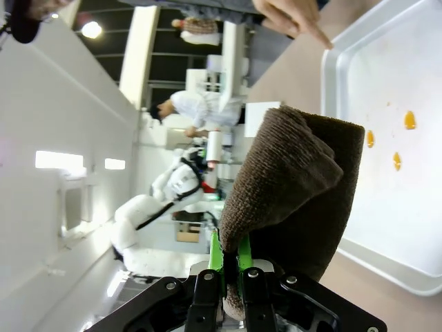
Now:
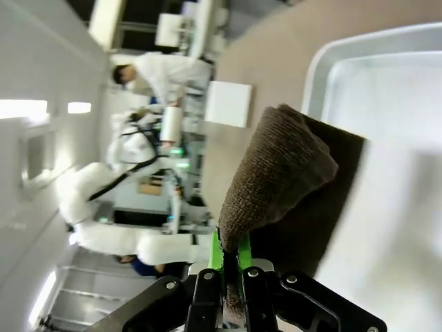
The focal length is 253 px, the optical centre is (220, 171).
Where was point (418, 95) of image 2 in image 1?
[394, 51]
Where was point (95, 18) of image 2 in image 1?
[124, 76]
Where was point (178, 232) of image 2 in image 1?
hidden
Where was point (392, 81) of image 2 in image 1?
[377, 52]
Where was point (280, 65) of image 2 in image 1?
[301, 78]
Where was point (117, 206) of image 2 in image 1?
hidden
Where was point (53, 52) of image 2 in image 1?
[87, 109]
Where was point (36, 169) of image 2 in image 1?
[74, 220]
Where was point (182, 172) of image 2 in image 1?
[221, 216]
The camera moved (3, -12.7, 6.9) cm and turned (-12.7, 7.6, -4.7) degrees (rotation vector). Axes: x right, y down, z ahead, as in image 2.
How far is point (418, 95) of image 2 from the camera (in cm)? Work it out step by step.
In image 1: (394, 51)
Lens distortion: too large to triangulate
Depth ≈ 17.8 cm
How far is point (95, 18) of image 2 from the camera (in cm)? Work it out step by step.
In image 1: (124, 76)
Lens distortion: too large to triangulate
Depth ≈ 438.4 cm
